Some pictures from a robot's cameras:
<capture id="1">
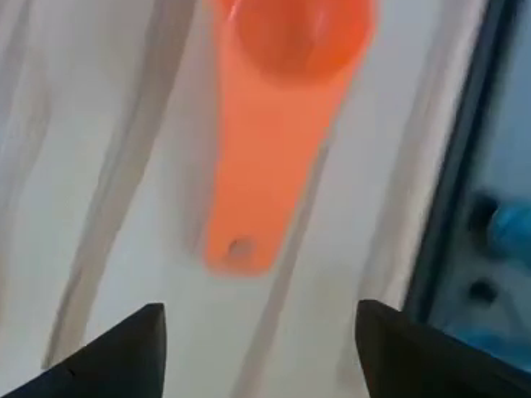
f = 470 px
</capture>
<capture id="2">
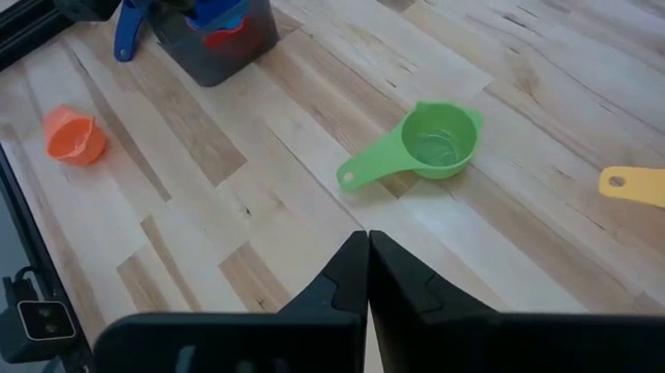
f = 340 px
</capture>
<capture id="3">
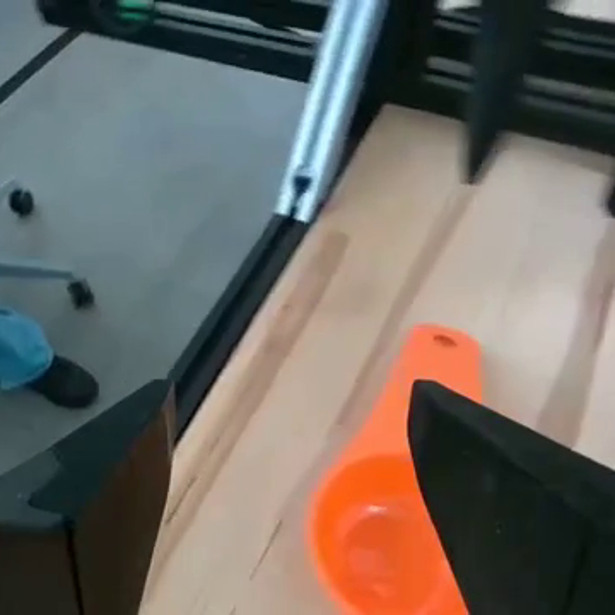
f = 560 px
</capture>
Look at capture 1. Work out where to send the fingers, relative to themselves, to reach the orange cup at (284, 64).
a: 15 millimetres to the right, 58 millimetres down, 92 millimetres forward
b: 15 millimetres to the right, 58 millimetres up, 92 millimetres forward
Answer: b
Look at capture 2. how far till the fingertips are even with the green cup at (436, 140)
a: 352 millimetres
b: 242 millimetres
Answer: b
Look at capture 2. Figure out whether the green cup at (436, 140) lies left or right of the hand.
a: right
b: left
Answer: a
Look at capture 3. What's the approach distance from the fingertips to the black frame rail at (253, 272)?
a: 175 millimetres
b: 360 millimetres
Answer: a
